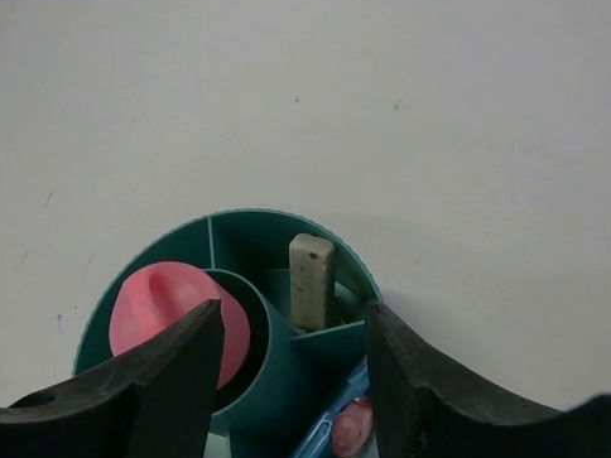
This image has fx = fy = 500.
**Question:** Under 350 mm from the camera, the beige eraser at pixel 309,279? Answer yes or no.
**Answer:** yes

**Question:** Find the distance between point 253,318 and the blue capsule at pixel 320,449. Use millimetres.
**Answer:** approx. 68 mm

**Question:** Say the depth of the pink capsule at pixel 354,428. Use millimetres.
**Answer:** approx. 171 mm

